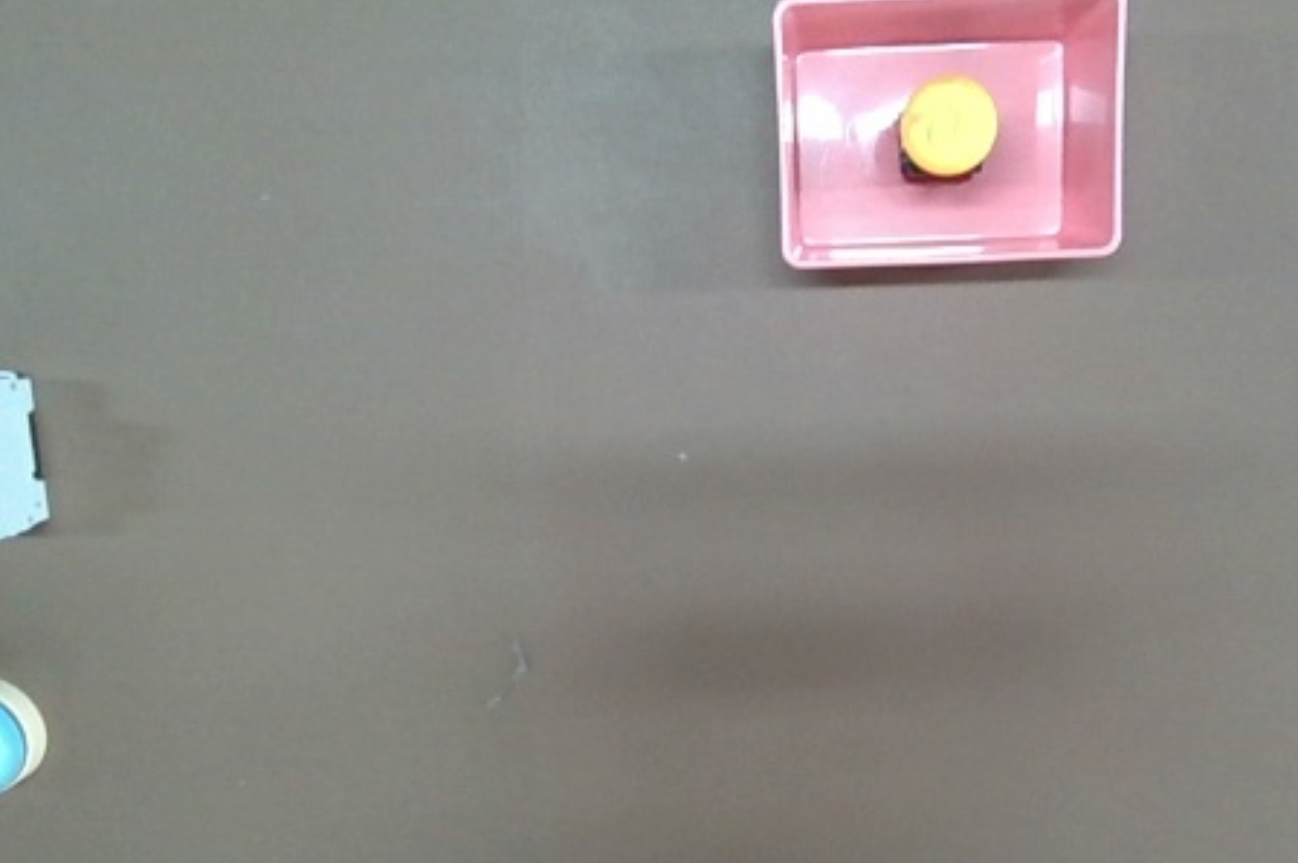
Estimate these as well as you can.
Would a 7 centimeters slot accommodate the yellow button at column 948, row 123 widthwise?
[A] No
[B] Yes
B
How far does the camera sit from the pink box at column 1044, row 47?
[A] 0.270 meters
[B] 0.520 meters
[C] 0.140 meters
B
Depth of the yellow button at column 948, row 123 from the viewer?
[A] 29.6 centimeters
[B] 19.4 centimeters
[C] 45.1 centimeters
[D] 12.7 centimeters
C
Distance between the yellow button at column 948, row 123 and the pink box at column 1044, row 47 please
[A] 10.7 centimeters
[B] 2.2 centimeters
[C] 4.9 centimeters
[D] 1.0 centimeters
A
